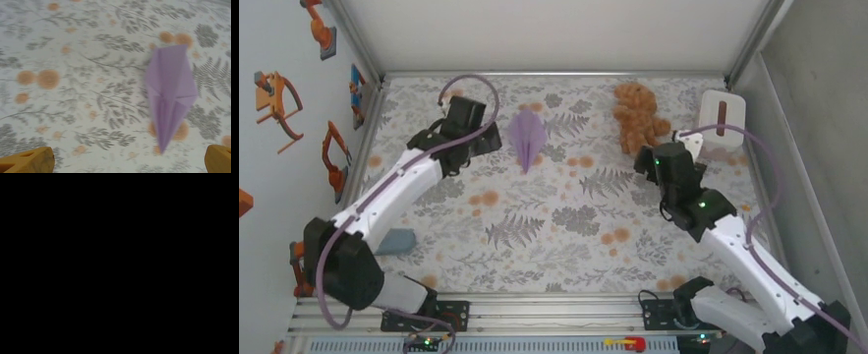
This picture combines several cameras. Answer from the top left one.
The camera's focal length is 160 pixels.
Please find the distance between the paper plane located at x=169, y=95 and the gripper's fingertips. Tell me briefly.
Around 9.2 in, I'd say.
